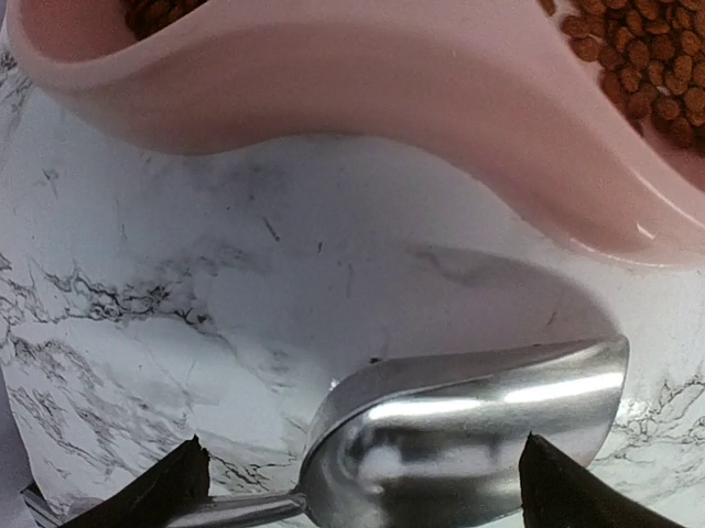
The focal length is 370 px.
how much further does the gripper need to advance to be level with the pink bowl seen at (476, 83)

8 millimeters along the approach axis.

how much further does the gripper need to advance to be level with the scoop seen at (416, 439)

17 millimeters along the approach axis.

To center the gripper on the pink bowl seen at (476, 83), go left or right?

right

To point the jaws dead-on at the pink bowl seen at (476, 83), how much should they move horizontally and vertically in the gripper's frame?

Move 21 millimeters right and 94 millimeters up.

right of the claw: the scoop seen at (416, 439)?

yes

